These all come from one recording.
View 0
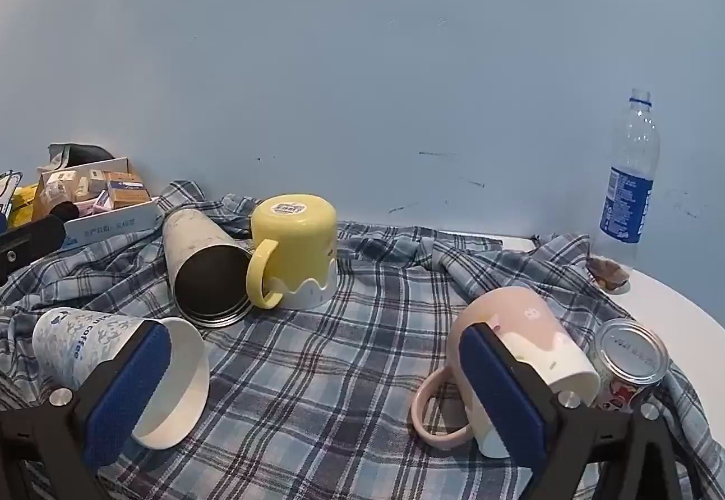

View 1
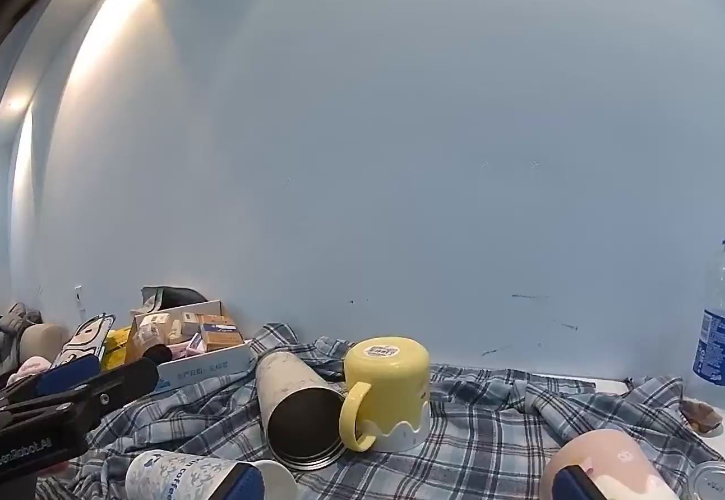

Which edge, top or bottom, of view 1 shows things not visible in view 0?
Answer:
Top.
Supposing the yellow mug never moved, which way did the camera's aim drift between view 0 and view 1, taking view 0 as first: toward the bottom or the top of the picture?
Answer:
The top.
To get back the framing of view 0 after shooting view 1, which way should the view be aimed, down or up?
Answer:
Down.
